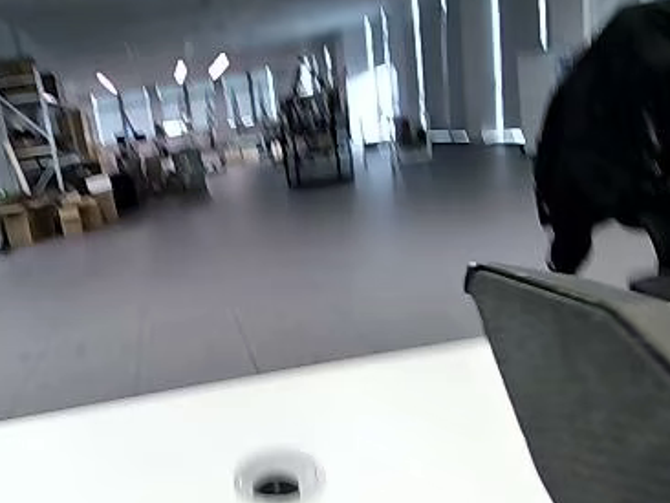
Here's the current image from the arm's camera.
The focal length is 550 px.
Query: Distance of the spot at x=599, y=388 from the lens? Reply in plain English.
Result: Estimated at 7.4 centimetres.
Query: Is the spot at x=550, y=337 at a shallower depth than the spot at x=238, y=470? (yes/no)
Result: yes
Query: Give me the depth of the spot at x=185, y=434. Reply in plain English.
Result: It's 43.1 centimetres away.
